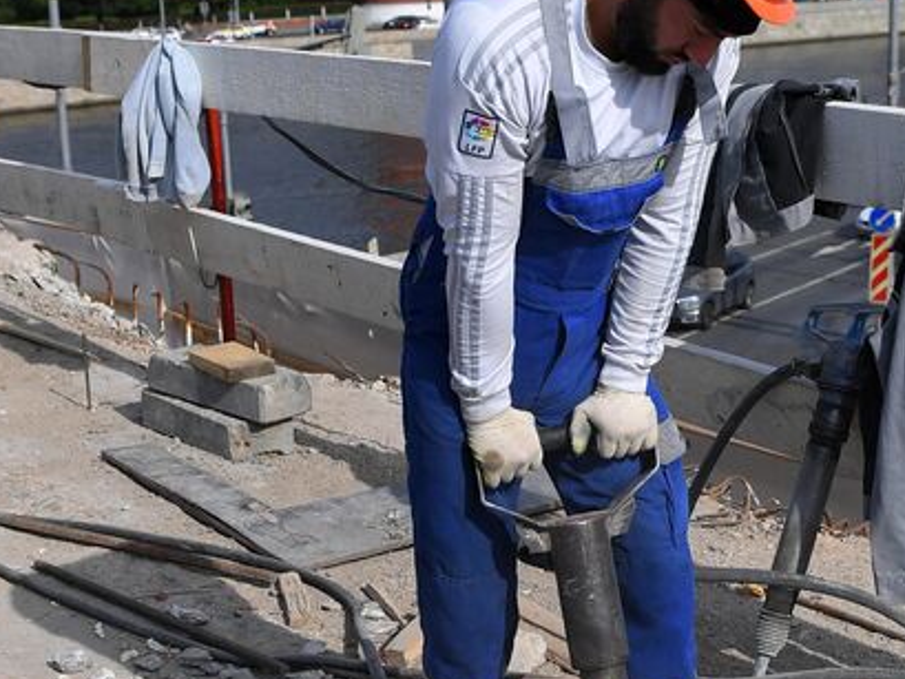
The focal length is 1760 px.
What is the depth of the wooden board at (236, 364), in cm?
584.4
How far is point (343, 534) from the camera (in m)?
5.020
